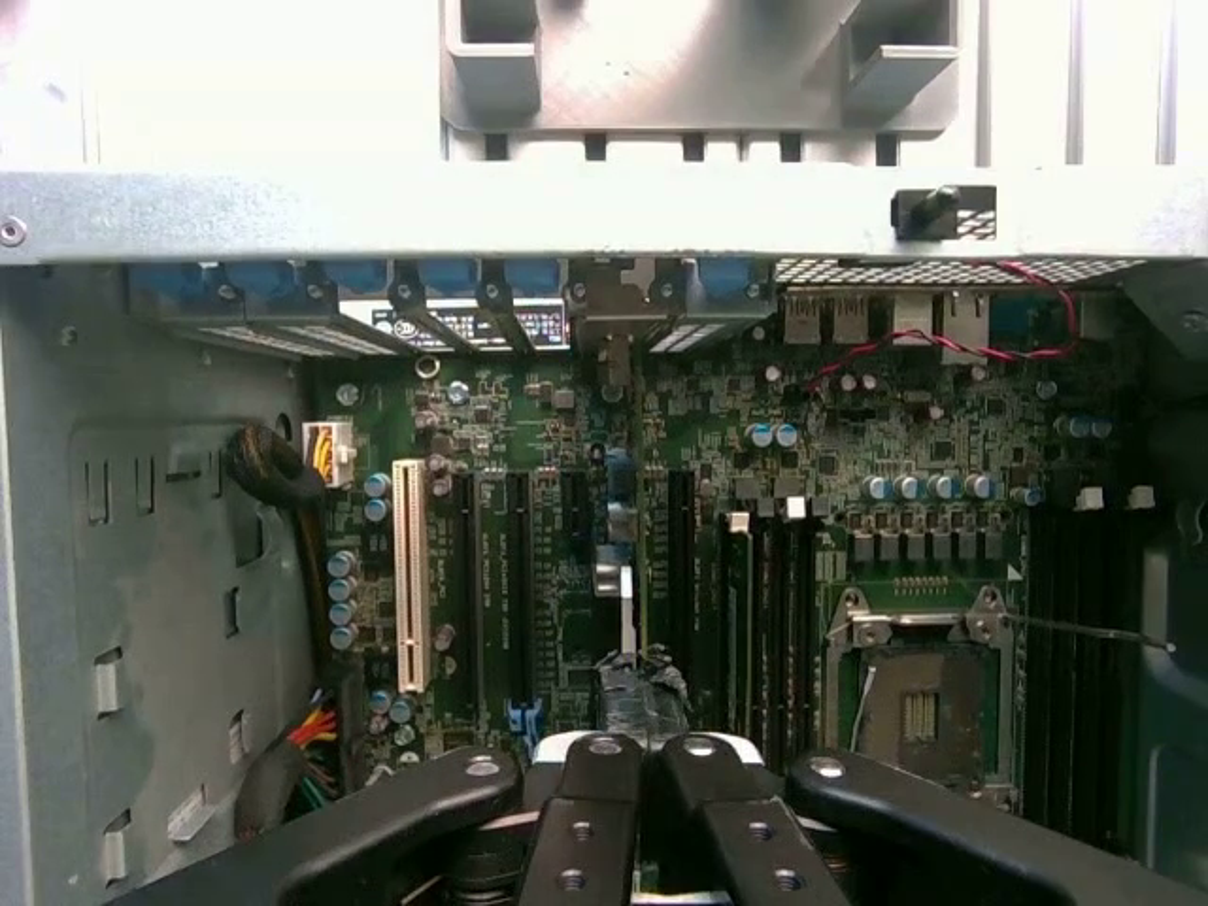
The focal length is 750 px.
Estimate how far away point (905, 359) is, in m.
0.286
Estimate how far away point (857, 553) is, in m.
0.287
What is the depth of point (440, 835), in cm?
9.1
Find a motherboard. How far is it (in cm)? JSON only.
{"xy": [795, 536], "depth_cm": 28.5}
